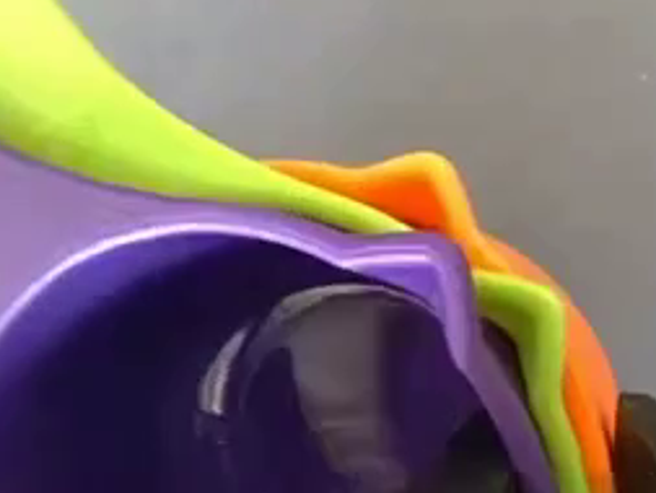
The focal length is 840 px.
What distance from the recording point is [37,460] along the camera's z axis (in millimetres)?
109

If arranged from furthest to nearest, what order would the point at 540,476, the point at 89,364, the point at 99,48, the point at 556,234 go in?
the point at 99,48 > the point at 556,234 > the point at 89,364 > the point at 540,476

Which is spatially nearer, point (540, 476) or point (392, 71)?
point (540, 476)

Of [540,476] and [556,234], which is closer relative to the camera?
[540,476]

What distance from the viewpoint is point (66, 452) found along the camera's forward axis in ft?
0.367

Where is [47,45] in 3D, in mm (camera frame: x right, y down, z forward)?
(-33, -24, 111)

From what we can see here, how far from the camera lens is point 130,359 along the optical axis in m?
0.116

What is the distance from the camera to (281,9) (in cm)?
17.4

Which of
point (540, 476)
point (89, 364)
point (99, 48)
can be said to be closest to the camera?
point (540, 476)

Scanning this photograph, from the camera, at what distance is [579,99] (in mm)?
158

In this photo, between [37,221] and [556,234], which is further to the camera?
[556,234]

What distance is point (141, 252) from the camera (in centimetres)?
9.8

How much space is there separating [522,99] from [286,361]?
0.237 feet

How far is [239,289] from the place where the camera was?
0.115 metres

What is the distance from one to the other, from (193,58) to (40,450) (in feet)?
0.304

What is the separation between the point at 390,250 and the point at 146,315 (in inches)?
1.56

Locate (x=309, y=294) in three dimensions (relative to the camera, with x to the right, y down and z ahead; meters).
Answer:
(-0.002, 0.007, 0.119)

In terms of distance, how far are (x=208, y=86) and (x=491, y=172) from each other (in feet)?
0.193

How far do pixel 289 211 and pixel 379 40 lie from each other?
0.278 feet

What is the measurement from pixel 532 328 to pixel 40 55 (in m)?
0.068

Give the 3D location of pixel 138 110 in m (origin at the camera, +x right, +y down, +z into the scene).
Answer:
(-0.021, -0.016, 0.104)

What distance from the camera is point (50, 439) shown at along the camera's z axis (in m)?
0.110

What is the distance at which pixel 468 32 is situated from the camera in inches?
6.48
